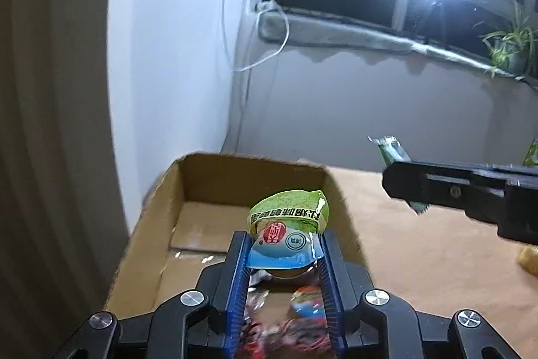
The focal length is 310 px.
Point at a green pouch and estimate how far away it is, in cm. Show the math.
Location: (288, 223)
Edge pixels: (248, 233), (320, 233)
Apparent size = 320 − 248 = 72 px
Actual size ≈ 2.8 cm
Depth = focal length × actual size ÷ apparent size = 310 × 2.8 ÷ 72 = 12.1 cm
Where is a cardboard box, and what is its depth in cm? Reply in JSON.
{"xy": [151, 228], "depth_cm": 23.1}
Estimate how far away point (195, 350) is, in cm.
6.6
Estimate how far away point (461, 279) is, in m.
0.284
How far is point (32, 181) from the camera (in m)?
0.182
